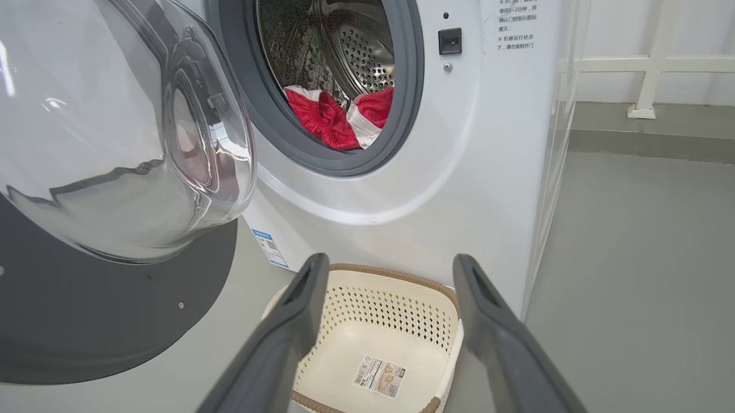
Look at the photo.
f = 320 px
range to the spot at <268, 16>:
20.2 in
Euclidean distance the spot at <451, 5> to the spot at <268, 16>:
14.1 in
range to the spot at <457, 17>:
10.9 in
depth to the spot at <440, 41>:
11.6 in
